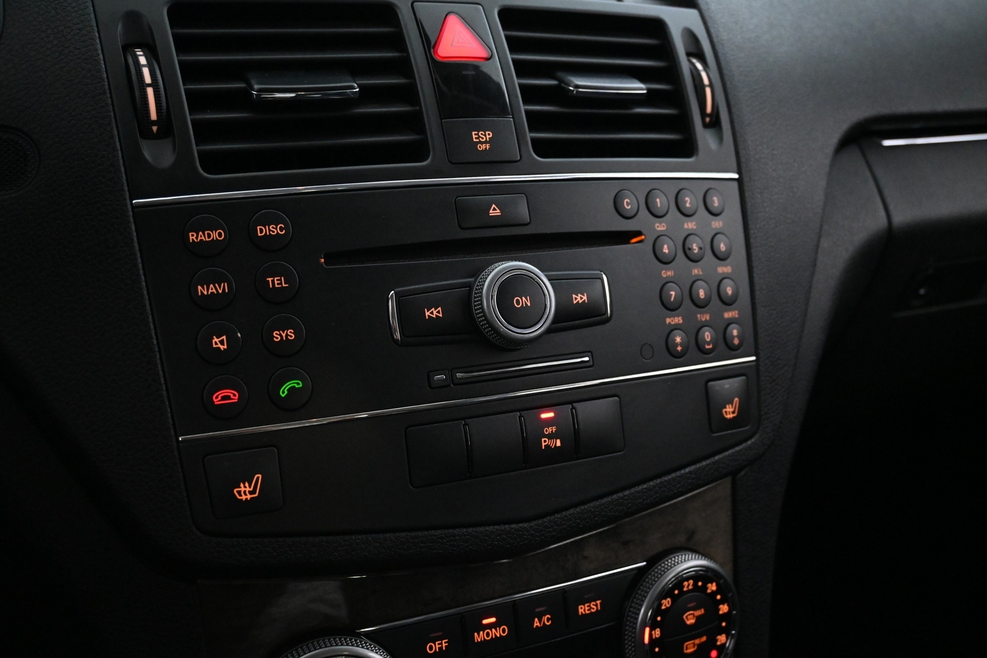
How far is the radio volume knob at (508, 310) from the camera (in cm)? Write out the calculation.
Edge pixels: (512, 260), (512, 349)
Real size ≈ 3.1 cm
Size in pixels = 349 - 260 = 89 px
Focal length ≈ 1010 px
Depth = focal length · real size / size in pixels = 1010 · 3.1 / 89 = 35.2 cm
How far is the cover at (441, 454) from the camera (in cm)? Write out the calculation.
Edge pixels: (407, 458), (467, 449)
Real size ≈ 2.1 cm
Size in pixels = √((467 - 407)² + (458 - 449)²) = 61 px
Depth = focal length · real size / size in pixels = 1010 · 2.1 / 61 = 34.8 cm
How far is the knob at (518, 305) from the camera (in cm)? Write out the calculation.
Edge pixels: (513, 260), (513, 348)
Real size ≈ 3.1 cm
Size in pixels = 348 - 260 = 88 px
Depth = focal length · real size / size in pixels = 1010 · 3.1 / 88 = 35.6 cm
